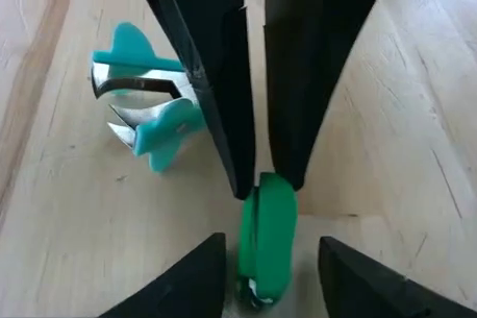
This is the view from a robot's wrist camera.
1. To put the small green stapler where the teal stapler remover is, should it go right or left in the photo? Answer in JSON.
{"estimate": "left"}
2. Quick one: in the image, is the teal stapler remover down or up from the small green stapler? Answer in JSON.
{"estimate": "up"}
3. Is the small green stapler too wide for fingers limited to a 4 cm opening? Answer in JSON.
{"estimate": false}
